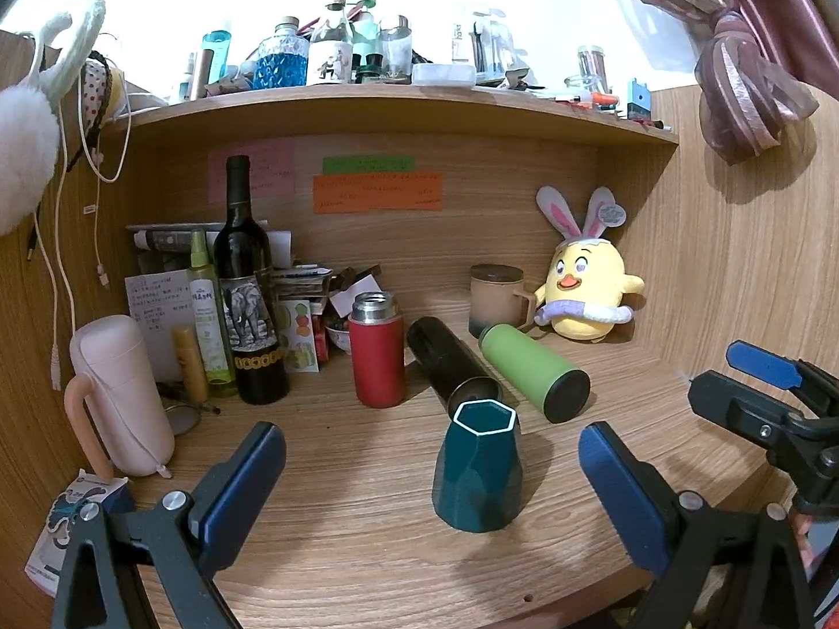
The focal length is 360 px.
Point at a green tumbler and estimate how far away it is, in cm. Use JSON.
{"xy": [547, 379], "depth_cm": 36.1}
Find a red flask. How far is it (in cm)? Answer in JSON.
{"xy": [376, 327], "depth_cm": 36.8}
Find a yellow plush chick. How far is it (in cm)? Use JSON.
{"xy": [585, 286], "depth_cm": 53.2}
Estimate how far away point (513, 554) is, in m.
0.217
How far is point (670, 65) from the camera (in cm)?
37.1
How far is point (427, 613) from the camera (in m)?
0.172
